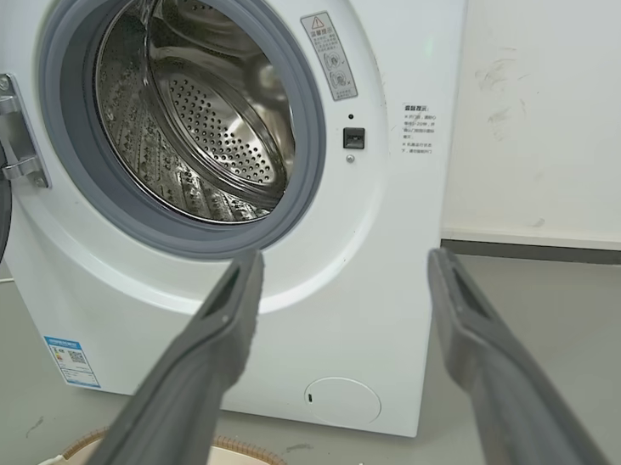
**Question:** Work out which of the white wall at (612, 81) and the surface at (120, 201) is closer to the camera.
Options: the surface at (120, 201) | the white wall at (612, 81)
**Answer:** the surface at (120, 201)

